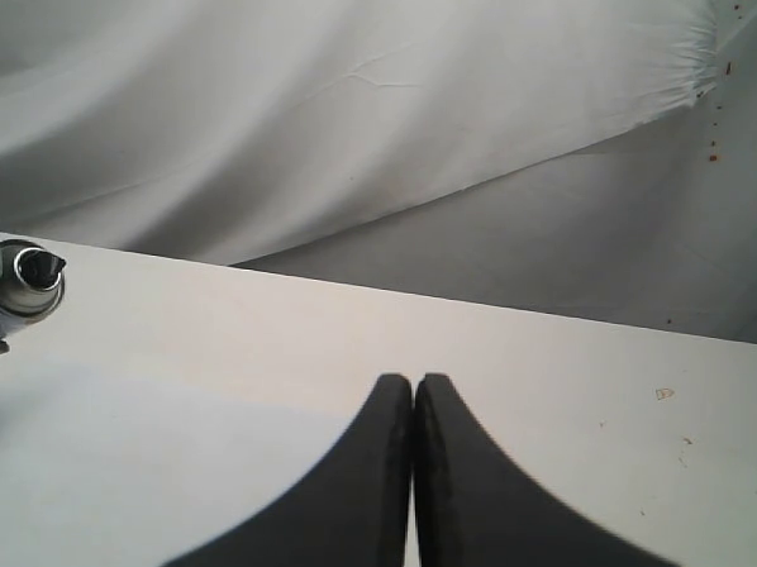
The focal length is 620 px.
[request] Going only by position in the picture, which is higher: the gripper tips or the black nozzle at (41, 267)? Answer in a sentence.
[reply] The black nozzle at (41, 267) is higher in the picture.
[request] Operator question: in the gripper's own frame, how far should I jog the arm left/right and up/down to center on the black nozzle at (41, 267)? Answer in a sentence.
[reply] The alignment correction needed for the black nozzle at (41, 267) in the tool frame is 250mm to the left and 72mm down.
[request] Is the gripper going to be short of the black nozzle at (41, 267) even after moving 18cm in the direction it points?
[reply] Yep
